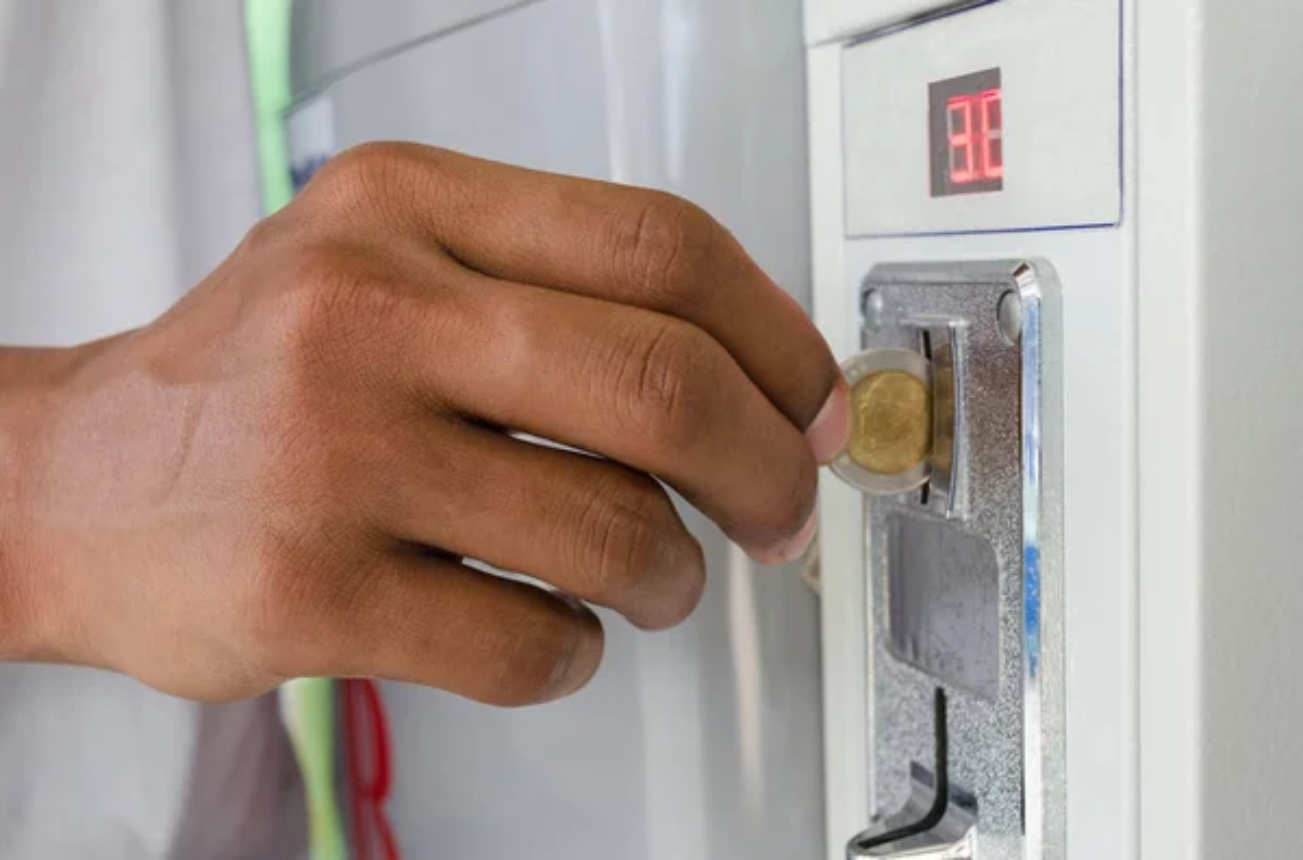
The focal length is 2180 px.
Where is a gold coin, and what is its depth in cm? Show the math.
Location: (891, 422)
Edge pixels: (887, 474), (893, 372)
Apparent size = √((893 − 887)² + (474 − 372)²) = 102 px
Physical size ≈ 1.8 cm
Distance = focal length × physical size / apparent size = 2180 × 1.8 / 102 = 38.5 cm
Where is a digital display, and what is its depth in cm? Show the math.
Location: (967, 133)
Edge pixels: (965, 192), (969, 74)
Apparent size = √((969 − 965)² + (192 − 74)²) = 118 px
Physical size ≈ 2.0 cm
Distance = focal length × physical size / apparent size = 2180 × 2.0 / 118 = 36.9 cm
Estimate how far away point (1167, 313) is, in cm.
32.2
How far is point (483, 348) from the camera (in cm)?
32.6
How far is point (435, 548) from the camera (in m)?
0.34
